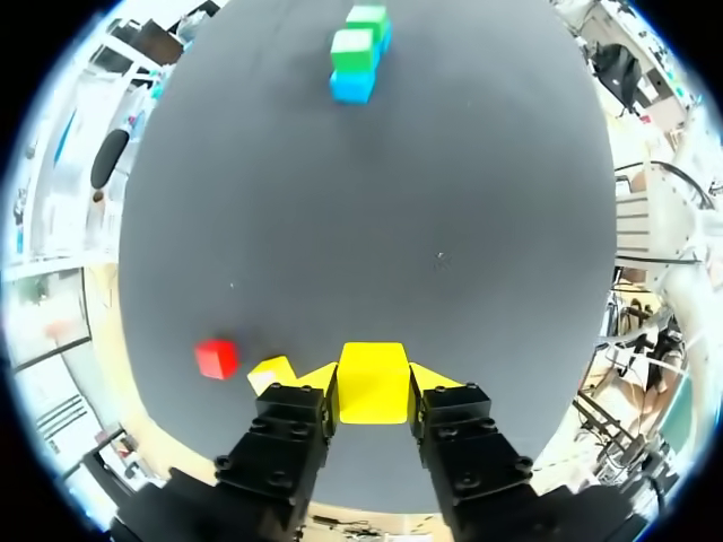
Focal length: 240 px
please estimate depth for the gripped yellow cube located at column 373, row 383 95 mm
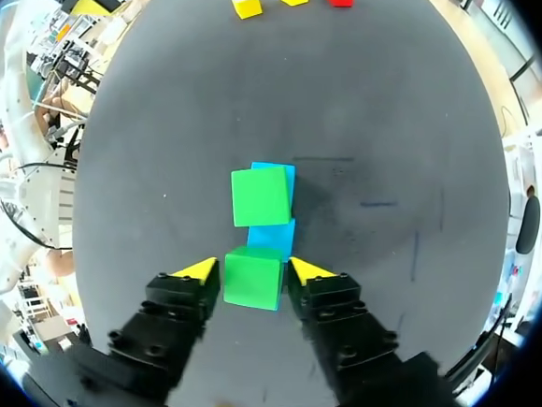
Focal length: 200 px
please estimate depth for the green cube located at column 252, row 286 101 mm
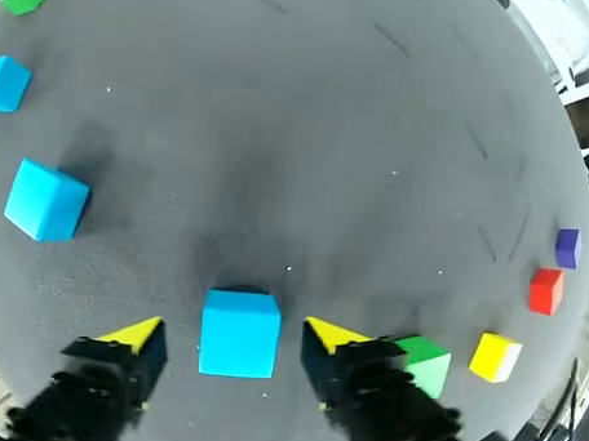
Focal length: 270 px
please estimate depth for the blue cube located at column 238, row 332 91 mm
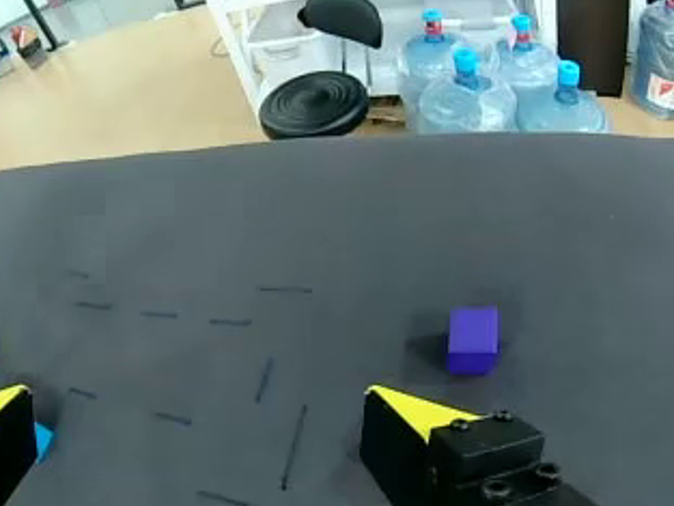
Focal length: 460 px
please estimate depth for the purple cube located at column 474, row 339 263 mm
